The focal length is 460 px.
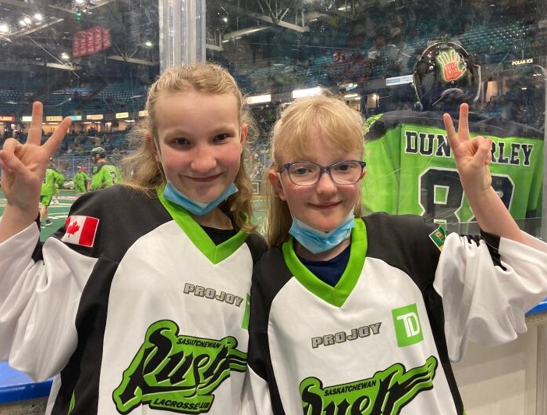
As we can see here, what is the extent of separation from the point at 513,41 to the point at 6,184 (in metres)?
2.07

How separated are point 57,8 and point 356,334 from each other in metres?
1.24

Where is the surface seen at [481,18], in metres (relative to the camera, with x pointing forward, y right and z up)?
(2.01, 0.91, 0.83)

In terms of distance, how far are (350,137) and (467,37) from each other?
1423 millimetres

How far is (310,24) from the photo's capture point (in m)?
1.82

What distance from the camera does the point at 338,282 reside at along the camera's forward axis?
2.94 feet

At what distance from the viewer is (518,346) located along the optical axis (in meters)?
1.88

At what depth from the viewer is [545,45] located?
1.96m

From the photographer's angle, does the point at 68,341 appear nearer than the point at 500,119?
Yes

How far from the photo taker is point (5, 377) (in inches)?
40.9

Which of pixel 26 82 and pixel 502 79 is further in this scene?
pixel 502 79

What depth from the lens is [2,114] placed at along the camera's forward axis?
1.28 metres

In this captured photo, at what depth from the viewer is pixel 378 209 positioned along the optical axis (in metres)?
1.88

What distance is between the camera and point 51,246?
2.74 feet

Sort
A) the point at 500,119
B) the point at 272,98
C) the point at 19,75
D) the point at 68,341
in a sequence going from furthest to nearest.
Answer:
the point at 500,119 > the point at 272,98 > the point at 19,75 > the point at 68,341

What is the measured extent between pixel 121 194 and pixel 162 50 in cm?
71

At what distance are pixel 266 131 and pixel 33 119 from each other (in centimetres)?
90

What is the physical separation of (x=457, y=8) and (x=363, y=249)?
155 centimetres

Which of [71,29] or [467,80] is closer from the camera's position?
[71,29]

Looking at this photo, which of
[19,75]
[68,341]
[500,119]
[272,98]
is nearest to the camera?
[68,341]

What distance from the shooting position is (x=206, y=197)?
89 centimetres

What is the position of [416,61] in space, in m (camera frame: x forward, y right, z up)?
(1.93, 0.60, 0.61)

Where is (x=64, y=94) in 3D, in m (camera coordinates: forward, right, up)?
(1.36, -0.62, 0.33)
